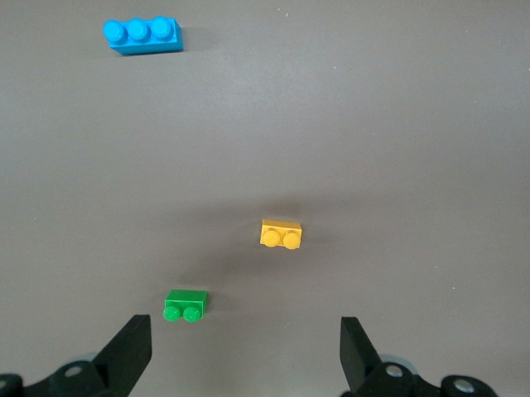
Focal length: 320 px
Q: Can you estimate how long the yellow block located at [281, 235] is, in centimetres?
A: 6.2 centimetres
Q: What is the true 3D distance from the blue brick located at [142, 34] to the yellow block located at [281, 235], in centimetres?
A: 34.3 centimetres
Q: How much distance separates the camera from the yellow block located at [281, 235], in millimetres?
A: 498 millimetres
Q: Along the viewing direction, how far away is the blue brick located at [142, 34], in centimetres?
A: 42.7 centimetres
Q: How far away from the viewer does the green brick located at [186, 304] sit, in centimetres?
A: 51.8 centimetres
